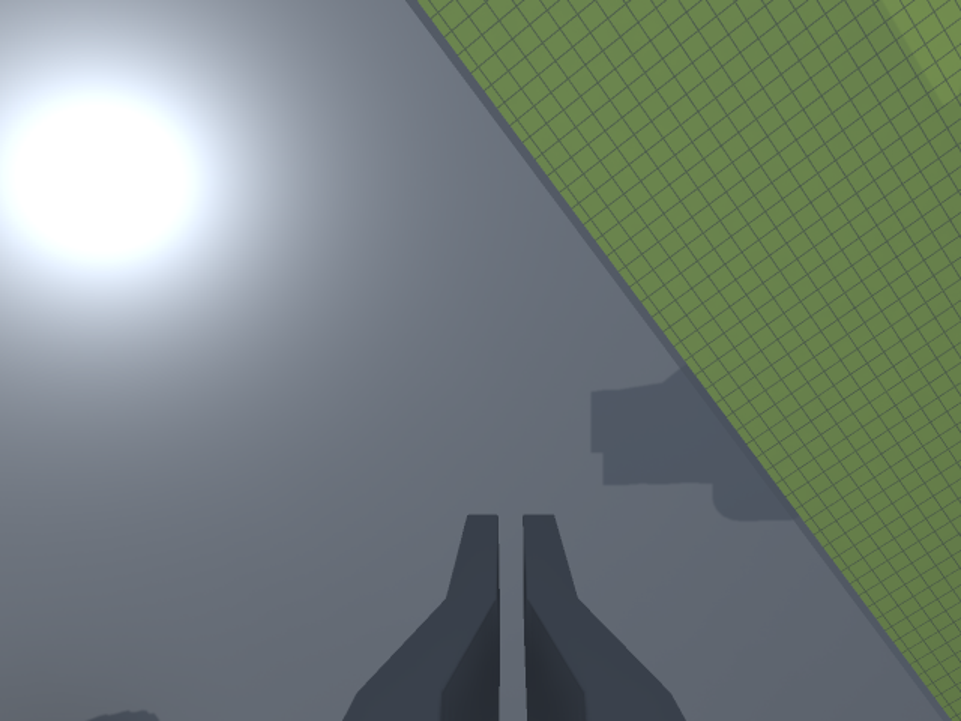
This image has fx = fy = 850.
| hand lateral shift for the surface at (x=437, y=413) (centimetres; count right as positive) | -2 |
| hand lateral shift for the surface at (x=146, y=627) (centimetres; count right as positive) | -10 |
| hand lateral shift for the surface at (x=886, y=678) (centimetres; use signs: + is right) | 10 |
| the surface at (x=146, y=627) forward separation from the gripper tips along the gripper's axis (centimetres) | 6 |
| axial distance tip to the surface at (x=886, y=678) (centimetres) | 6 |
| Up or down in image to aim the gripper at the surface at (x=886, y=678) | down |
